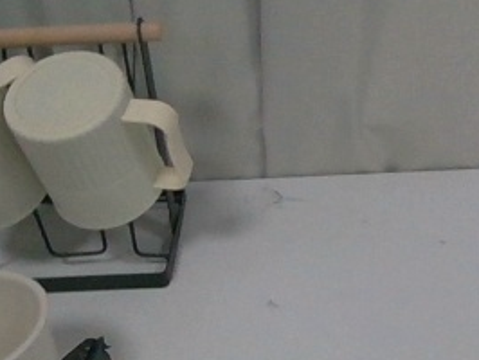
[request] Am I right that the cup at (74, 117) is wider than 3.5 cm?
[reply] yes
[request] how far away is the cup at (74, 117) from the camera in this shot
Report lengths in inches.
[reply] 16.6 in
